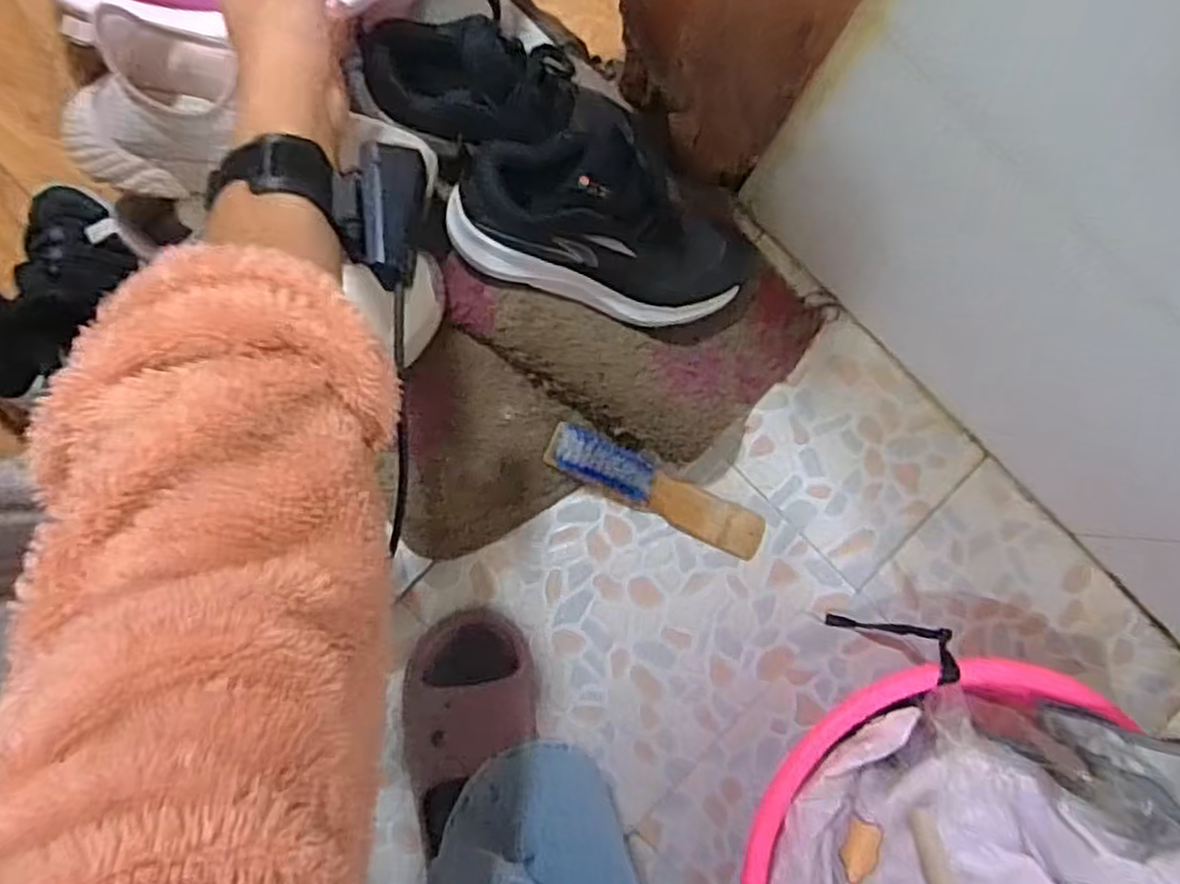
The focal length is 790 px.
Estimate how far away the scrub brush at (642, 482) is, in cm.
71.9
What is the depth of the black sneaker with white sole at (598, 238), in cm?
63.0
